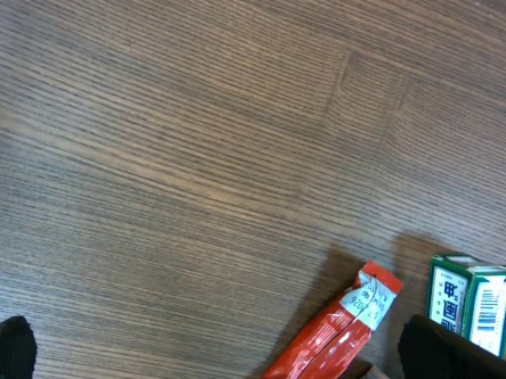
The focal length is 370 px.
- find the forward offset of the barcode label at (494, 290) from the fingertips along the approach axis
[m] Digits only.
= 0.078
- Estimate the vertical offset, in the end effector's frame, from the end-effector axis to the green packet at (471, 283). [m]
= 0.045 down
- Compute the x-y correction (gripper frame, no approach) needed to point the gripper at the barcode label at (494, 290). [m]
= 0.140 to the right, 0.048 down
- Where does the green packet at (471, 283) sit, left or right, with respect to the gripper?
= right
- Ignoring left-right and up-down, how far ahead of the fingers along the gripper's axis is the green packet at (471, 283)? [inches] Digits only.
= 3.1
